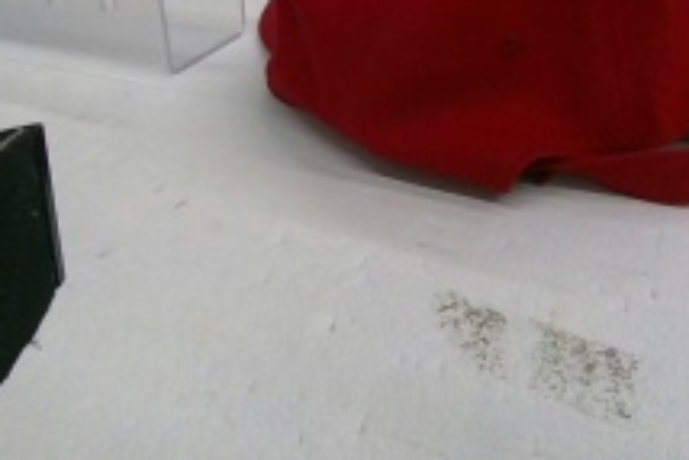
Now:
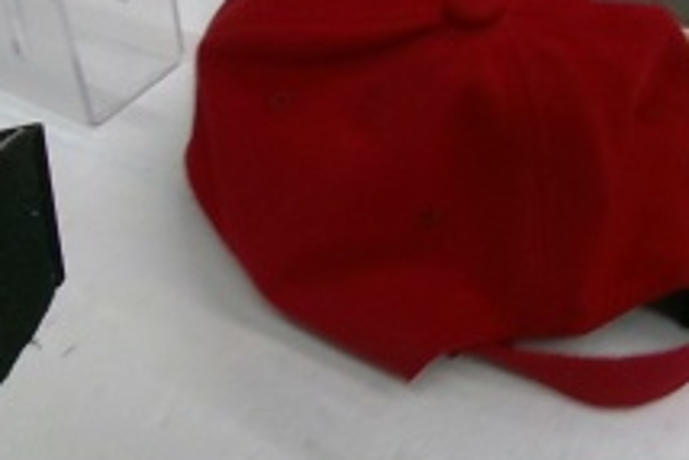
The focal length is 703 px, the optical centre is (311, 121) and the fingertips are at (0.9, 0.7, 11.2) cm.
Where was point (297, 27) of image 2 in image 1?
out of view
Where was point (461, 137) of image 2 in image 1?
out of view
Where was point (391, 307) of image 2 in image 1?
[482, 130]
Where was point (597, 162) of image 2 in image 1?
out of view
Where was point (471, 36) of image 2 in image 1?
out of view
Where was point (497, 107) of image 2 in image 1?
out of view
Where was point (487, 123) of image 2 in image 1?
out of view
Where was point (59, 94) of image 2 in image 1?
[140, 48]
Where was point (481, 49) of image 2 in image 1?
out of view
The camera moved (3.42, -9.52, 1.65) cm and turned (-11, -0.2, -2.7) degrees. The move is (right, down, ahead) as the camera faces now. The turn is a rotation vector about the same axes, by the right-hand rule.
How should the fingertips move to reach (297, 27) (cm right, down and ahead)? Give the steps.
Same point in image 1: out of view, so can't triangulate
Depth by eye ≈ 22.5 cm
Right of the camera = (x − centre x) × depth / focal length = (297 − 311) × 22.5 / 703 = -0.4 cm
Down from the camera = (y − centre y) × depth / focal length = (27 − 121) × 22.5 / 703 = -3.0 cm
Offset = (right, down, depth) − fingertips = (-0.4, -3.0, 22.5) − (0.9, 0.7, 11.2) = (-1.3, -3.7, 11.3) cm
Between the fingers? no
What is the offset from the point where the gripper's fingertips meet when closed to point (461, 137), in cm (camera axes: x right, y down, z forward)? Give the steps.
Same point in image 1: out of view, so can't triangulate
Depth by eye ≈ 19.6 cm
Right of the camera = (x − centre x) × depth / focal length = (461 − 311) × 19.6 / 703 = 4.2 cm
Down from the camera = (y − centre y) × depth / focal length = (137 − 121) × 19.6 / 703 = 0.4 cm
Offset = (right, down, depth) − fingertips = (4.2, 0.4, 19.6) − (0.9, 0.7, 11.2) = (3.3, -0.3, 8.4) cm
Between the fingers? no
